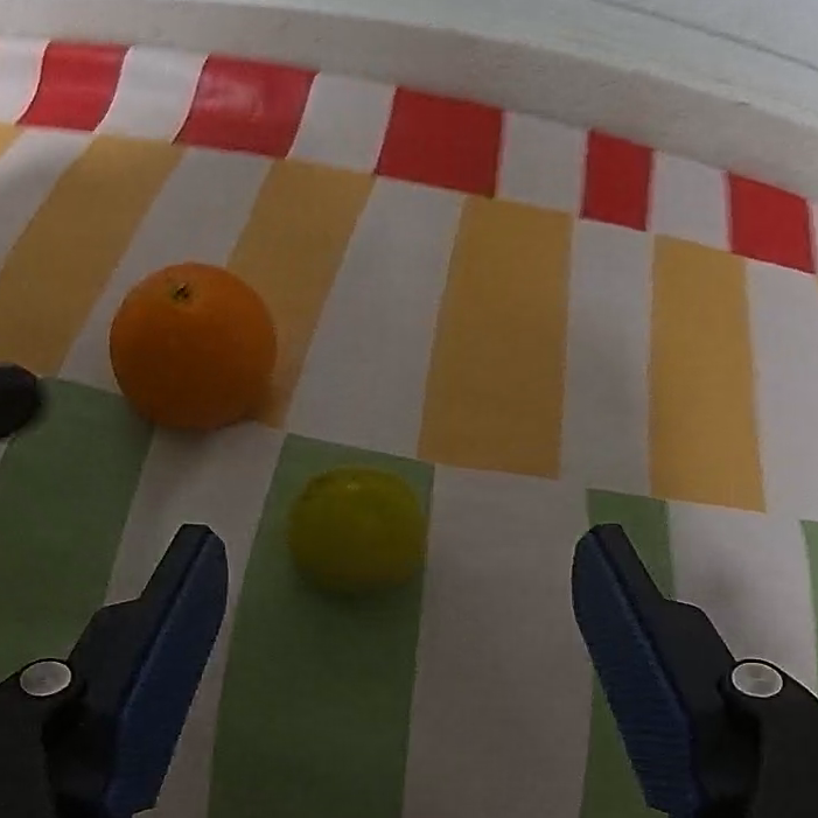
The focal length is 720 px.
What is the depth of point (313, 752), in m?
0.132
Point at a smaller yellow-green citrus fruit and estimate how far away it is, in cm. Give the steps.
Position in the image: (359, 529)
Endpoints: (287, 530), (425, 530)
Size in the image = 425 - 287 = 138 px
Actual size ≈ 2.9 cm
Distance = focal length × actual size / size in the image = 720 × 2.9 / 138 = 15.1 cm
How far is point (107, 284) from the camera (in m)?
0.205
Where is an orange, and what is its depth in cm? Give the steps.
Position in the image: (190, 338)
Endpoints: (192, 263), (192, 430)
Size in the image = 430 - 263 = 167 px
Actual size ≈ 4.0 cm
Distance = focal length × actual size / size in the image = 720 × 4.0 / 167 = 17.2 cm
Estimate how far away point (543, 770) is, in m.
0.134
